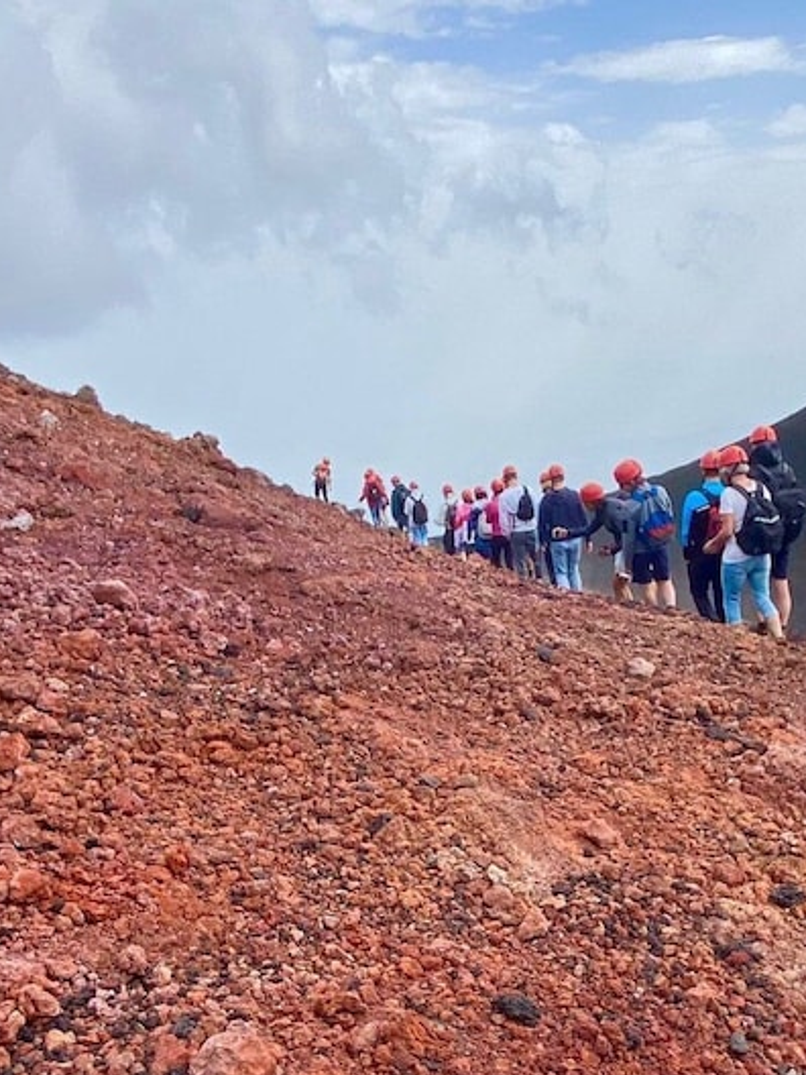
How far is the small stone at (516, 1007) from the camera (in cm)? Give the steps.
Opposite edges: (492, 1000), (541, 1017)
Real span ≈ 13.5 cm
Span in the image = sqrt((541 - 492)^2 + (1017 - 1000)^2) = 52 px
Focal length ≈ 1170 px
Depth = focal length * real span / span in the image = 1170 * 13.5 / 52 = 303.8 cm
